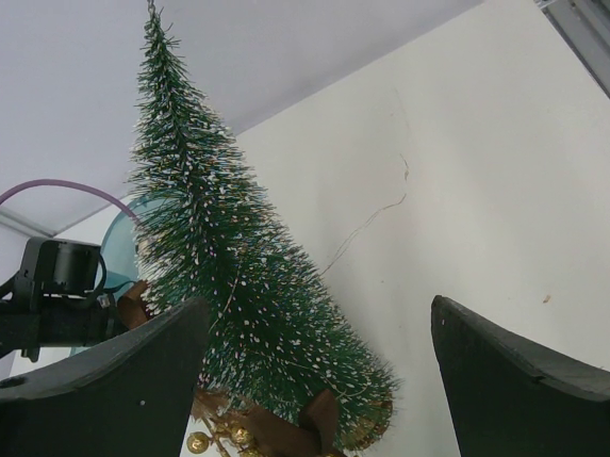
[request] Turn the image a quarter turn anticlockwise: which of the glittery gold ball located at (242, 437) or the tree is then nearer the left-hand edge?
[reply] The tree.
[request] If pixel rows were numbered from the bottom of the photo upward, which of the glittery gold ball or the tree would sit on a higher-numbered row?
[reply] The tree.
